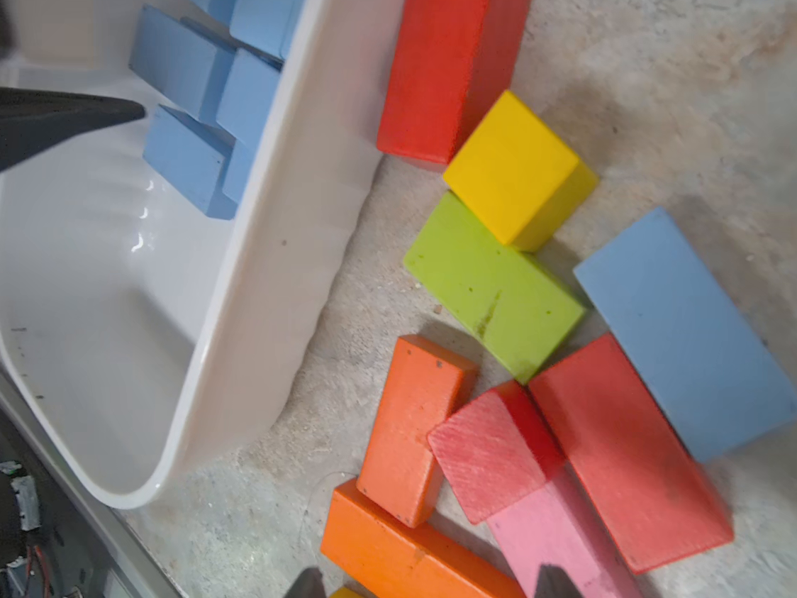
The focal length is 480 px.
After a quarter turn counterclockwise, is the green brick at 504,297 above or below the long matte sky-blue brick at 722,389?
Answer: below
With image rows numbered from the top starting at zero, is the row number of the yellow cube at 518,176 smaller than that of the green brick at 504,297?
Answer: yes
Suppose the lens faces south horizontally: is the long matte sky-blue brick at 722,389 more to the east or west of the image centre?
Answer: west
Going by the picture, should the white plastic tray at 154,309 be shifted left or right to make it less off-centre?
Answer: right
